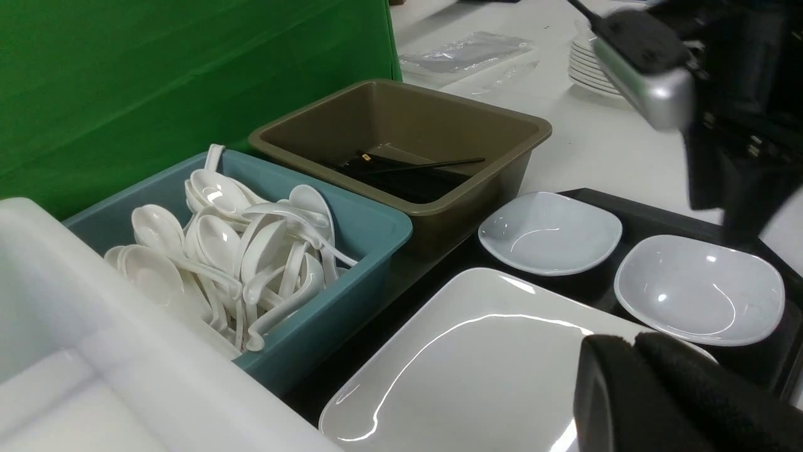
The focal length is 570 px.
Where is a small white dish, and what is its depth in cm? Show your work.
Position in the image: (550, 234)
Endpoints: (489, 216), (609, 254)
Size in pixels = √((609 - 489)² + (254 - 216)²) = 126 px
Real size ≈ 12.8 cm
Distance = focal length × real size / size in pixels = 570 × 12.8 / 126 = 57.9 cm
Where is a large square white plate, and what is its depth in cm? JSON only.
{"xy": [464, 387], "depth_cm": 45.6}
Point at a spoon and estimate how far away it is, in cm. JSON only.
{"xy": [260, 209], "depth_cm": 51.7}
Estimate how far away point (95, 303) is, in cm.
38.6
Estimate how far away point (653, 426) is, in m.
0.088
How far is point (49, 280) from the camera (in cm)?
46.1
